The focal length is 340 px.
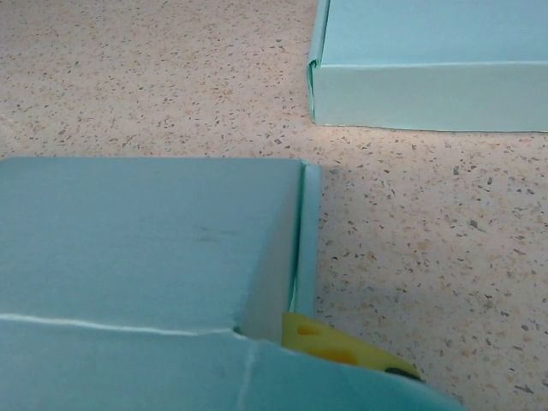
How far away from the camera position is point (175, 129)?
21.7 cm

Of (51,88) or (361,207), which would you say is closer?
(361,207)

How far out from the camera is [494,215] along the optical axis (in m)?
0.157

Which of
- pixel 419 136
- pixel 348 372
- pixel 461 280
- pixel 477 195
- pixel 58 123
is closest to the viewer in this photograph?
pixel 348 372

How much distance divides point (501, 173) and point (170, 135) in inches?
7.48

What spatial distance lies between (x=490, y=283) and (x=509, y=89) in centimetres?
9.5

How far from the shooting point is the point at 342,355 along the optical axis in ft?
0.230

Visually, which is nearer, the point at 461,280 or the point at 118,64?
the point at 461,280

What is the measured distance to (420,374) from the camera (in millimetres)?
126

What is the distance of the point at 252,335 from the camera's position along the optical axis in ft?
0.265

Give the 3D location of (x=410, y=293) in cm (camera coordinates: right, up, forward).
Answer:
(5.8, -3.6, 14.3)

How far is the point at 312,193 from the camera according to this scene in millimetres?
172

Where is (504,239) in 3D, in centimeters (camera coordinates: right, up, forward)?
(10.4, -1.4, 15.0)

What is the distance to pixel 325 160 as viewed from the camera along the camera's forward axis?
188 mm

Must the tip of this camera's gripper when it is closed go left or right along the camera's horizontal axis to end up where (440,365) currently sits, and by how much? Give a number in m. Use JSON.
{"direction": "right", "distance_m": 0.062}

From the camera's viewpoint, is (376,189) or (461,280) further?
(376,189)

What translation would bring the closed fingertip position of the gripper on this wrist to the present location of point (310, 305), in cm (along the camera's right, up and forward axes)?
(1.3, -0.5, 4.5)

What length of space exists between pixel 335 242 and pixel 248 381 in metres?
0.106

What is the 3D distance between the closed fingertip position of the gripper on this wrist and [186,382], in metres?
0.037

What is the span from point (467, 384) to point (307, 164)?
121 mm

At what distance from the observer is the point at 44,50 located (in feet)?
0.972

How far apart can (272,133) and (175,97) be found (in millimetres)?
82

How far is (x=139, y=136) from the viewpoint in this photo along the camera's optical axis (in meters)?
0.219

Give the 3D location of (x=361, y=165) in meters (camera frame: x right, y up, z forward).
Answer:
(0.047, 0.024, 0.182)

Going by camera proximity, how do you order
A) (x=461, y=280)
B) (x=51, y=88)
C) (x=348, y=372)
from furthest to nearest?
(x=51, y=88)
(x=461, y=280)
(x=348, y=372)

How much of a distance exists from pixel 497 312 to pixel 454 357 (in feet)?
0.089

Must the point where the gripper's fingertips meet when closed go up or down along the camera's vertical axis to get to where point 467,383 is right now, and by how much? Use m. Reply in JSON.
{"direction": "down", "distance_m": 0.030}
